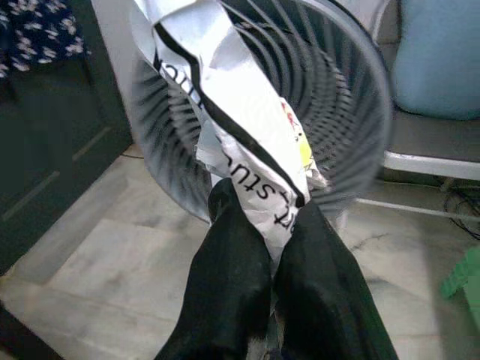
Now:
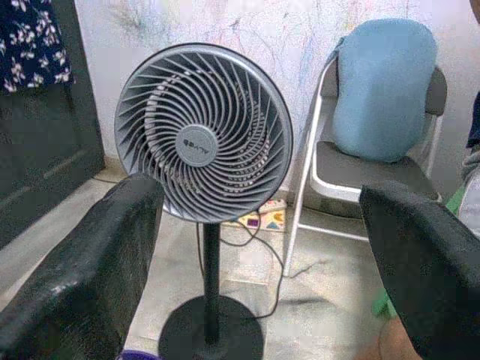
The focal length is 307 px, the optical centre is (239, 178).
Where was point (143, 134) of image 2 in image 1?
[171, 127]
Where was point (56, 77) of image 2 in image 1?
[68, 49]
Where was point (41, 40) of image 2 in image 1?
[46, 7]
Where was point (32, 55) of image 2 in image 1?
[39, 26]
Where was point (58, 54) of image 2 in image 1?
[66, 21]
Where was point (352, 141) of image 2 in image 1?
[415, 96]
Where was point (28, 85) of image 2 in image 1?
[40, 61]
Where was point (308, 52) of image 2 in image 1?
out of view
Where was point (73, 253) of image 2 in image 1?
on the gripper
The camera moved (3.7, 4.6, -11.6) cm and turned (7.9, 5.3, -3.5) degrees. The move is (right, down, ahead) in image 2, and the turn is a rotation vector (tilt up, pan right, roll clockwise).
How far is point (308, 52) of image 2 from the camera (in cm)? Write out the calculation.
Match in image 1: out of view, so can't triangulate
Estimated depth ~ 106.2 cm
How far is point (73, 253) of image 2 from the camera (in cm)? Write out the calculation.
Match in image 1: it moves with the camera, so can't triangulate
Estimated depth ~ 5.8 cm
